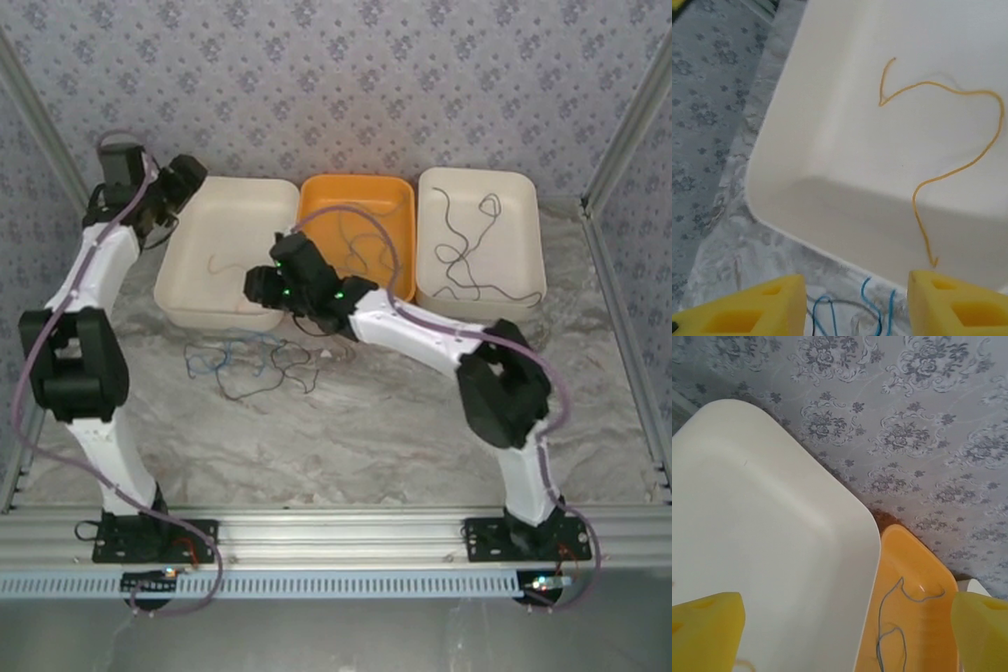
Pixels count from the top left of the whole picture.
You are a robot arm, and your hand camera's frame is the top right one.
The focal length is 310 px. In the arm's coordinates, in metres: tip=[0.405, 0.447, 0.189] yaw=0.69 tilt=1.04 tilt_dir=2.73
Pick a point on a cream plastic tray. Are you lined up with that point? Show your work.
Cream plastic tray: at (836, 136)
Going straight down, the gripper lands at: (1001, 299)
Error right in the picture ≈ -0.139 m
Error up in the picture ≈ 0.174 m
Picture right, in the arm's axes = (cos(yaw), sin(yaw)) = (cos(0.69), sin(0.69)) = (0.771, 0.637)
Picture up, in the arm's axes = (-sin(yaw), cos(yaw)) = (-0.637, 0.771)
Move = error right × picture right + error up × picture up = -0.139 × (0.771, 0.637) + 0.174 × (-0.637, 0.771) = (-0.218, 0.046) m
Goal = tip + move = (0.405, 0.447) + (-0.218, 0.046) = (0.187, 0.493) m
Distance to move = √((-0.218)² + 0.046²) = 0.223 m
Lined up (within 0.02 m)? 0.223 ≥ 0.02, so no
